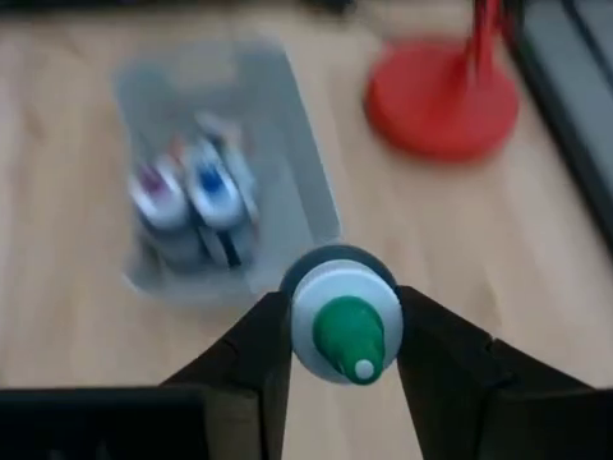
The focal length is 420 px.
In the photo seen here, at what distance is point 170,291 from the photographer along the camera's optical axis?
31.0 cm

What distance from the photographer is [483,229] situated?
345mm

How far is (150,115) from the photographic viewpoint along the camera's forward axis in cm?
37.1

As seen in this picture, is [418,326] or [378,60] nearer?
[418,326]

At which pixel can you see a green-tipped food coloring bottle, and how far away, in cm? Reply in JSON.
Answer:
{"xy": [341, 329], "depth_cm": 8.3}

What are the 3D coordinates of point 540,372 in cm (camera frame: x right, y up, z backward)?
(3.6, -2.2, -6.3)

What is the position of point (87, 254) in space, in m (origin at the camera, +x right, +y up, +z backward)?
(-0.172, -0.020, -0.321)

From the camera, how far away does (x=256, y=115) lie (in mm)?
377

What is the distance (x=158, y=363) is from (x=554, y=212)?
0.34 m

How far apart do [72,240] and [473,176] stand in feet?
1.12

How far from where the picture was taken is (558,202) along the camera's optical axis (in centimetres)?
35.9

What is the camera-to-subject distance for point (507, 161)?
0.37 metres

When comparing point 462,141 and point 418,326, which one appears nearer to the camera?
point 418,326

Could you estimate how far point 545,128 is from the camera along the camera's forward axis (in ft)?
1.28

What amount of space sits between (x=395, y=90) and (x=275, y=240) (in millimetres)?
174

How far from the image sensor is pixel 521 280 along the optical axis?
0.33 m

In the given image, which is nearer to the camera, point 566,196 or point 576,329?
point 576,329

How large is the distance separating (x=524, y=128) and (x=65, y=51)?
451 millimetres
